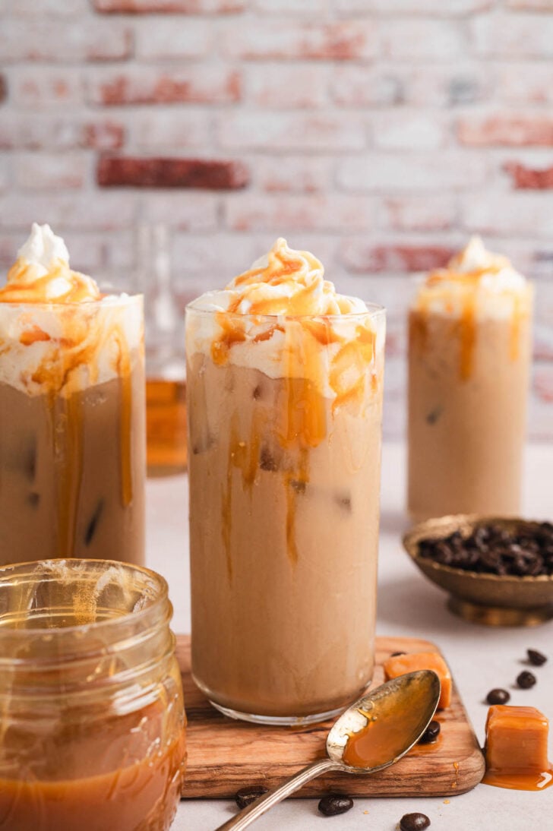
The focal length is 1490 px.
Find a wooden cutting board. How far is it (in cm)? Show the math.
Position in the image: (299, 747)
Edges: (187, 742), (481, 754)
Apparent span = √((481 − 187)² + (754 − 742)²) = 294 px
Real span ≈ 10.0 cm
Depth = focal length × real span ÷ apparent span = 1490 × 10.0 ÷ 294 = 50.7 cm
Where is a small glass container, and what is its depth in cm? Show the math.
Position in the image: (163, 356)
Edges: (156, 227), (170, 474)
Apparent span = √((170 − 156)² + (474 − 227)²) = 247 px
Real span ≈ 14.6 cm
Depth = focal length × real span ÷ apparent span = 1490 × 14.6 ÷ 247 = 88.1 cm
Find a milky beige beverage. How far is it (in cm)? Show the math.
Position in the image: (282, 488)
Edges: (282, 239), (282, 721)
Apparent span = 721 − 239 = 482 px
Real span ≈ 17.0 cm
Depth = focal length × real span ÷ apparent span = 1490 × 17.0 ÷ 482 = 52.6 cm
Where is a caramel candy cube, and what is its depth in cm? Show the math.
Position in the image: (516, 740)
Edges: (506, 705), (526, 772)
Apparent span = √((526 − 506)² + (772 − 705)²) = 70 px
Real span ≈ 2.4 cm
Depth = focal length × real span ÷ apparent span = 1490 × 2.4 ÷ 70 = 51.1 cm
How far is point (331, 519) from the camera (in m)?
0.53
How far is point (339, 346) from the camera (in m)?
0.51
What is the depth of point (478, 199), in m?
1.18
